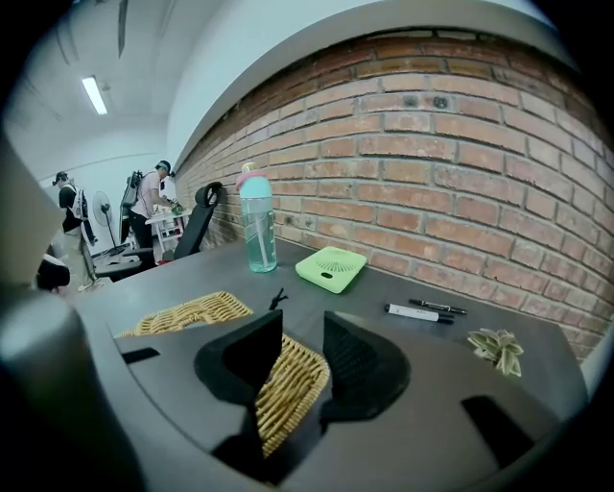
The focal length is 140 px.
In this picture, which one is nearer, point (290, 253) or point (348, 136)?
point (348, 136)

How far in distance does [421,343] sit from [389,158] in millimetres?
391

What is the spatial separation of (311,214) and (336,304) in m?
0.308

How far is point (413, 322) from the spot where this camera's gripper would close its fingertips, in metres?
0.249

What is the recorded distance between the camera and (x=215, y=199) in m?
0.815

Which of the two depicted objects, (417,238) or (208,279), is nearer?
(417,238)

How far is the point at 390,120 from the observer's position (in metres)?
0.259

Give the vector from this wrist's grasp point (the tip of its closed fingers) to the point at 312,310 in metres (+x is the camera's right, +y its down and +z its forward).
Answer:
(0.017, 0.076, 0.153)

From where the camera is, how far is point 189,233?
0.803 m

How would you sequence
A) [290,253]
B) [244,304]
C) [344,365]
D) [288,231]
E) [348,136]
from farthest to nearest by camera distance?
1. [288,231]
2. [290,253]
3. [348,136]
4. [244,304]
5. [344,365]

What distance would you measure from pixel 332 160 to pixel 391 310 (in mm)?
406

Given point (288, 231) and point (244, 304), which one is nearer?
point (244, 304)

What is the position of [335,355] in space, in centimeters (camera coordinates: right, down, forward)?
(1.9, 7.6, 8.3)

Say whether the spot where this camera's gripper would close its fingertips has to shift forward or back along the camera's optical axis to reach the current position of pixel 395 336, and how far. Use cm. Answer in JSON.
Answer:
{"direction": "forward", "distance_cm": 8.8}

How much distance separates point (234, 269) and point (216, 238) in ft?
3.370

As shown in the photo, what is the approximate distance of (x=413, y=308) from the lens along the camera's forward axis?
227 millimetres

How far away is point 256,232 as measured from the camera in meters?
0.344

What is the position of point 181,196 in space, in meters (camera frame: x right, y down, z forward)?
(-2.283, -0.842, 2.097)

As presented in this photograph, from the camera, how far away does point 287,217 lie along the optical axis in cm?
56.3

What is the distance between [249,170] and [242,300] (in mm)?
285

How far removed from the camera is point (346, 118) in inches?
12.57

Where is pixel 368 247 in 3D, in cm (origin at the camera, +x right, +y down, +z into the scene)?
(17.7, 1.4, 39.4)

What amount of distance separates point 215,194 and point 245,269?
0.724 metres

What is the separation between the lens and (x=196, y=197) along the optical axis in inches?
34.60

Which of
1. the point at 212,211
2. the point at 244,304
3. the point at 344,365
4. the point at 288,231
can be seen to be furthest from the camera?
the point at 212,211

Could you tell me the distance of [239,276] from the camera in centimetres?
35.9

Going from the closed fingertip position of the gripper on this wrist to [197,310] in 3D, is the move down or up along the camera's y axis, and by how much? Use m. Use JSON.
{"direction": "down", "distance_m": 0.075}
